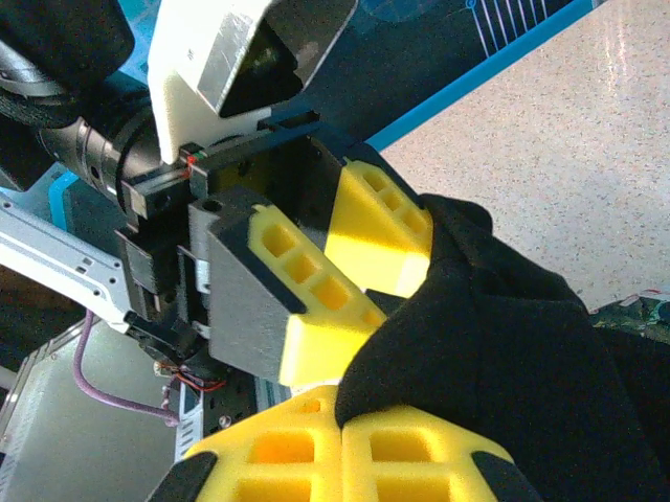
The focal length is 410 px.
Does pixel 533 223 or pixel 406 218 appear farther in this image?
pixel 533 223

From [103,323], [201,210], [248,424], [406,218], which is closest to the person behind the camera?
[248,424]

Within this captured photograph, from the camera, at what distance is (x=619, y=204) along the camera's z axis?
38.9 centimetres

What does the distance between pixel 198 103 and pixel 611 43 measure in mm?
624

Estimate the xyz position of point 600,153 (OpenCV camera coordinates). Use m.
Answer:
(0.284, -0.110, 0.437)

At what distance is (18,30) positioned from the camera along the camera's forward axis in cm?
13.4

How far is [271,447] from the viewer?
2.82 inches

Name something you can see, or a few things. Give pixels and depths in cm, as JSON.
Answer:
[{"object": "shirt", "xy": [525, 357], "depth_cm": 10.0}]

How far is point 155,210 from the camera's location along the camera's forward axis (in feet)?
0.43

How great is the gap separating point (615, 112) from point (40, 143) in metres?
0.55

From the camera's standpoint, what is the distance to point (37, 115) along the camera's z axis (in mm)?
165

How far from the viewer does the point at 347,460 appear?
0.200ft

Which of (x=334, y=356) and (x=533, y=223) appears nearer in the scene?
(x=334, y=356)

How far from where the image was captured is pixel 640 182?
39.2cm

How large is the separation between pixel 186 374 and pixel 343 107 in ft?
1.58

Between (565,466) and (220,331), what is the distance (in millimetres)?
102

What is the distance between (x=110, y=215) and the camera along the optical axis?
691 millimetres

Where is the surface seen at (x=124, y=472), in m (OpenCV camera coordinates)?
(-0.265, 0.271, 0.506)
